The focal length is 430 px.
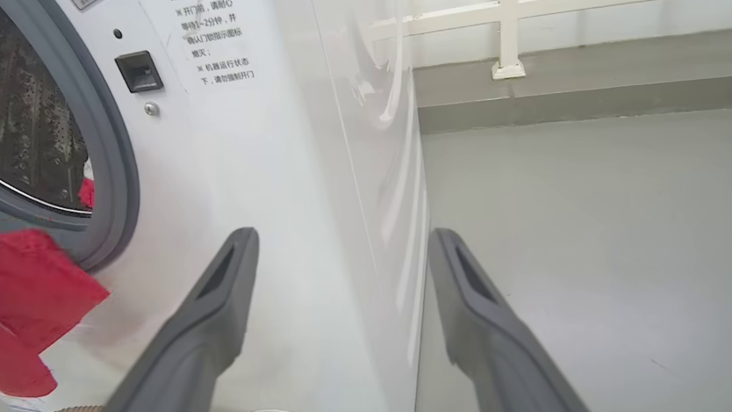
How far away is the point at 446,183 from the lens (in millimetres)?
857

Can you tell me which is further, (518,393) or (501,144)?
(501,144)

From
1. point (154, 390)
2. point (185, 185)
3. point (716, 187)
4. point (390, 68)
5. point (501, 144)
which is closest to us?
point (154, 390)

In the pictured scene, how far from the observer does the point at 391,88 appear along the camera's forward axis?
1.412 ft

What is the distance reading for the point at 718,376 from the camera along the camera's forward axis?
1.630ft

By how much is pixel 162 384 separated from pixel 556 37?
45.66 inches

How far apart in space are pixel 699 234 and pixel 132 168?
29.37 inches

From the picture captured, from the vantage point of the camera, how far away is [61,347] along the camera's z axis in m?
0.418

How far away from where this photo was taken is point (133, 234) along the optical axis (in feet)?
1.053

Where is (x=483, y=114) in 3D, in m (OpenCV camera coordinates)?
(0.260, -0.203, 0.961)

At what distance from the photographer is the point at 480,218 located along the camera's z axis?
30.23 inches

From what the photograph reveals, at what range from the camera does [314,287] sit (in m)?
0.290

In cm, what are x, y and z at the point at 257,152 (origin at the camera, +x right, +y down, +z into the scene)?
(-5.9, -2.9, 22.7)

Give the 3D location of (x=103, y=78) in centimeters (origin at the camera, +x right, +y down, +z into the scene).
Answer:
(-15.6, -7.5, 23.5)

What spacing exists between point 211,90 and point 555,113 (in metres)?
0.883

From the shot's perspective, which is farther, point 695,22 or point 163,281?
point 695,22

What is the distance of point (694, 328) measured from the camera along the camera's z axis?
0.546 meters

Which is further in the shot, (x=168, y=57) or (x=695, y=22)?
(x=695, y=22)

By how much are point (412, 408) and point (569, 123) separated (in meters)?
0.705

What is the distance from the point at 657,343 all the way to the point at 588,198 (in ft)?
0.902

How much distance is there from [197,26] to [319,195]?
0.354 feet

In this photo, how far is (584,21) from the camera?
99.3 centimetres

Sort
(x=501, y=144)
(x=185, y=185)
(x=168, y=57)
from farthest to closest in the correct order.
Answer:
(x=501, y=144) > (x=185, y=185) > (x=168, y=57)
